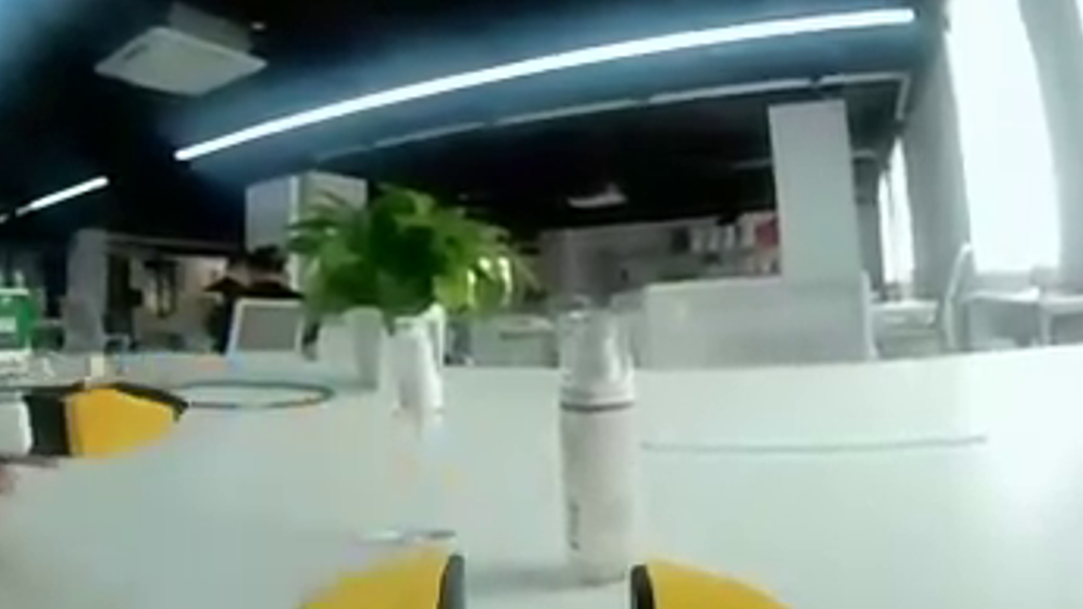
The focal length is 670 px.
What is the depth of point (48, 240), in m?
4.546
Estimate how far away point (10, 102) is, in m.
3.634
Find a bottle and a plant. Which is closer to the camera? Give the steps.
Bottle: pixel (594, 397), depth ≈ 28.3 cm
Plant: pixel (400, 255), depth ≈ 93.9 cm
Compare the depths: 28.3 < 93.9
Answer: bottle
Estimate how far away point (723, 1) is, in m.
3.719
